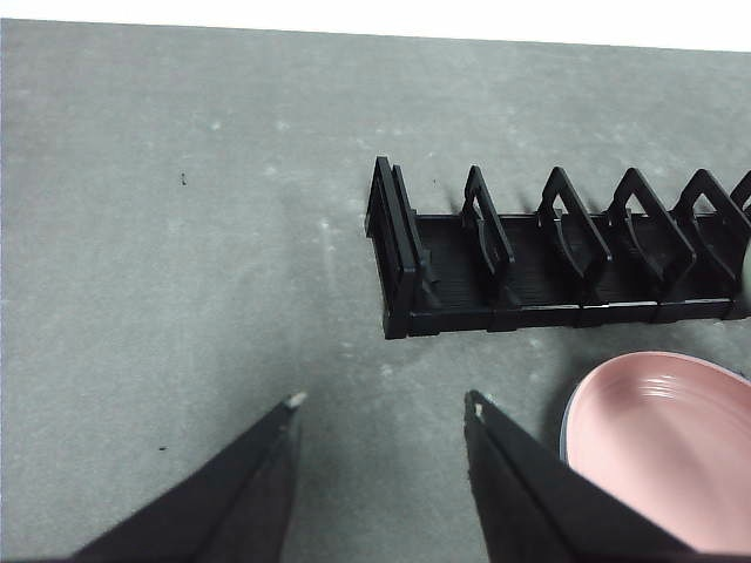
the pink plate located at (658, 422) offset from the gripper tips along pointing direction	8.8 in
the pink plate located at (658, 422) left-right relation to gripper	right
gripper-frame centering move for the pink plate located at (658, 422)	right by 7.8 in; down by 6.4 in
